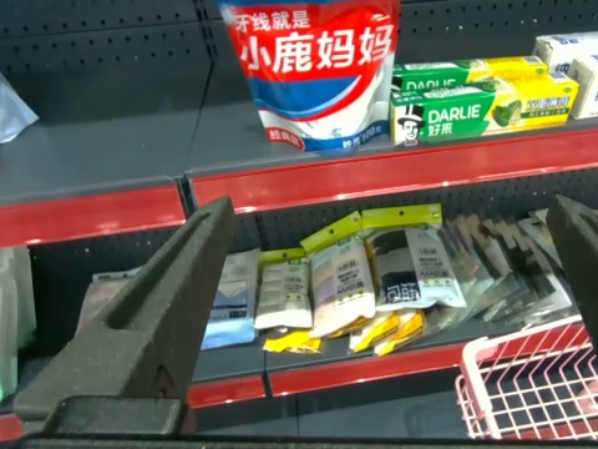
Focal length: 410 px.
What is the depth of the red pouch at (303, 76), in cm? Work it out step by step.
Physical size ≈ 13.4 cm
Opposite edges: (244, 76), (391, 76)
Apparent size = 391 − 244 = 147 px
Distance from the camera = focal length × physical size / apparent size = 410 × 13.4 / 147 = 37.4 cm
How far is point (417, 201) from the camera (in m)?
0.860
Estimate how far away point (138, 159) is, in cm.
42.1
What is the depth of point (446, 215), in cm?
88.3
